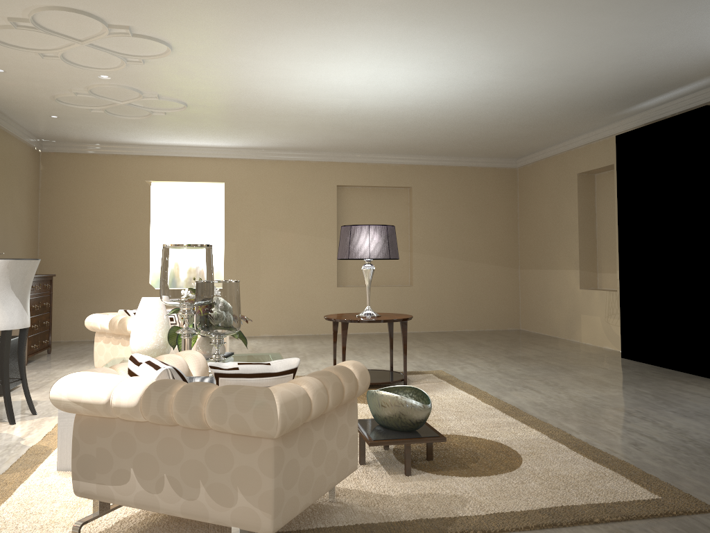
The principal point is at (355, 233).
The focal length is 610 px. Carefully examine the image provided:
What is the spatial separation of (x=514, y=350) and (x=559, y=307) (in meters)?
1.38

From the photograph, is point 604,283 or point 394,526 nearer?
point 394,526

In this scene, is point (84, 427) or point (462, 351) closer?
point (84, 427)

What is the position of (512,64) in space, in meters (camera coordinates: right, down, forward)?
(1.16, -1.25, 4.52)

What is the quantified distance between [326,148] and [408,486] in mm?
5735

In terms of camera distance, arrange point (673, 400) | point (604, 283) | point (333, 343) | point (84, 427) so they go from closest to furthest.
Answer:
point (84, 427) < point (673, 400) < point (333, 343) < point (604, 283)

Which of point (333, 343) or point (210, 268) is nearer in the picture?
point (210, 268)

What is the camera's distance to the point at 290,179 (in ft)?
26.1

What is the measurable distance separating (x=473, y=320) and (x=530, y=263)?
1.07 metres

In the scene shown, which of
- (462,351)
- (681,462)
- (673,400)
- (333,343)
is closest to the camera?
(681,462)

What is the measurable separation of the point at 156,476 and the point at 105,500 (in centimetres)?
23

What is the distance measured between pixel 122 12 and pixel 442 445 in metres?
3.00

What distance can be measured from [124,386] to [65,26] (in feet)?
9.33

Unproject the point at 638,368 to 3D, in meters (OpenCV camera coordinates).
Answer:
(2.44, 1.16, 5.29)

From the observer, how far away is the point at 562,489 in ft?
7.87

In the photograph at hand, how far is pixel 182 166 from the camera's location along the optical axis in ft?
25.2

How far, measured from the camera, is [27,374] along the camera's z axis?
5.08 meters

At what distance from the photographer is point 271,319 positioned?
781cm

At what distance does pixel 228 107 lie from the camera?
5770 millimetres

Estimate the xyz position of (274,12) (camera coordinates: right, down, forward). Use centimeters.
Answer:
(-47, -129, 359)

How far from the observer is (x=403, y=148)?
25.5ft

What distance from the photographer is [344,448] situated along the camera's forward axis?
209 cm

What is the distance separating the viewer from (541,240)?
7940 millimetres
